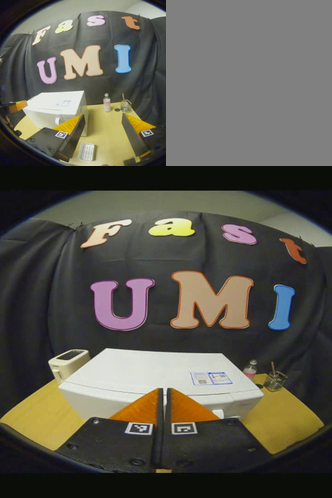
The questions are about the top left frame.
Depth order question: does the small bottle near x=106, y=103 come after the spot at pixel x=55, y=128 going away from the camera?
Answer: yes
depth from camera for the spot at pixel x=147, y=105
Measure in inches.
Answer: 23.0 in
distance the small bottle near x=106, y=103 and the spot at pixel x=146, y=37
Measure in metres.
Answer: 0.898 m
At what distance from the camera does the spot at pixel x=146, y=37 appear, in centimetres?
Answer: 40.7 cm
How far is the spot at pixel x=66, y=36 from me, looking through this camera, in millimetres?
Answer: 595 mm
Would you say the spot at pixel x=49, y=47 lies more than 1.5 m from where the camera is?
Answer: no
